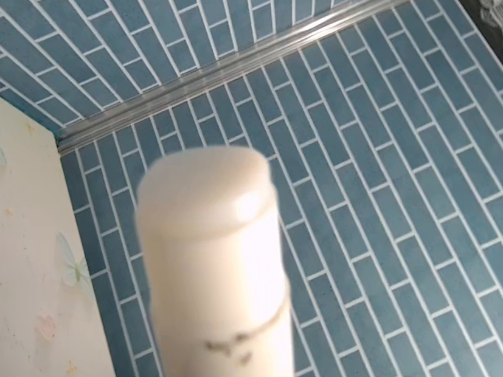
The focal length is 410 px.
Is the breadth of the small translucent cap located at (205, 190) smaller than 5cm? yep
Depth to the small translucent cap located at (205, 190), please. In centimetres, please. 6.0cm
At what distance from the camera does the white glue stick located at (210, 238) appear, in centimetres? 5.8cm
